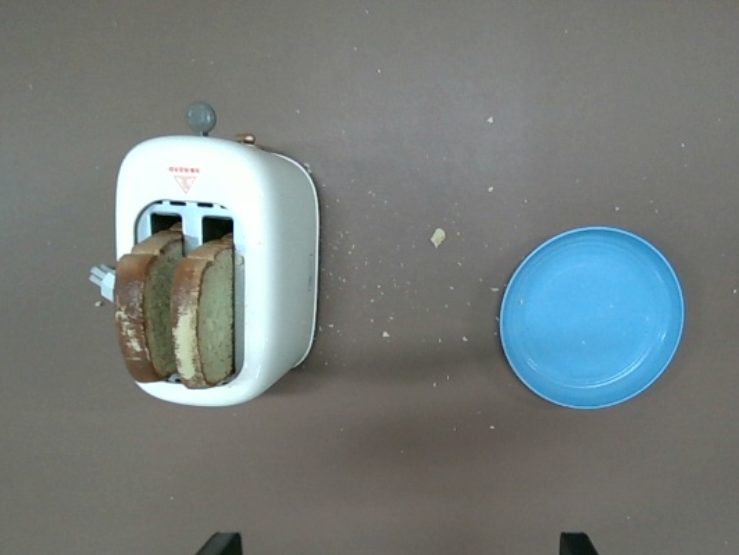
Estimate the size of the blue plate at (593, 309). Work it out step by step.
Actual span ≈ 19.6 cm
Opposite edges: (500, 317), (682, 317)
Span in the image = 682 - 500 = 182 px
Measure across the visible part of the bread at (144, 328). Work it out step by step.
Actual span ≈ 10.7 cm
Opposite edges: (141, 381), (150, 237)
Span in the image = √((150 - 141)² + (381 - 237)²) = 144 px
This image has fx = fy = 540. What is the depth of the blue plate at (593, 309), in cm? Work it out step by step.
Distance from the camera = focal length · actual span / span in the image = 540 · 19.6 / 182 = 58.2 cm
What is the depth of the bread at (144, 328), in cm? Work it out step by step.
Distance from the camera = focal length · actual span / span in the image = 540 · 10.7 / 144 = 40.1 cm
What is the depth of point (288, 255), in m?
0.457
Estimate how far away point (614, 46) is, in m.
0.541
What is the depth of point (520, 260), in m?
0.587
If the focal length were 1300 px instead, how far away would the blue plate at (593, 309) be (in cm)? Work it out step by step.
Distance from the camera = focal length · actual span / span in the image = 1300 · 19.6 / 182 = 140.0 cm
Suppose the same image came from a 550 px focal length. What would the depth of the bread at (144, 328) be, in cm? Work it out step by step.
Distance from the camera = focal length · actual span / span in the image = 550 · 10.7 / 144 = 40.9 cm
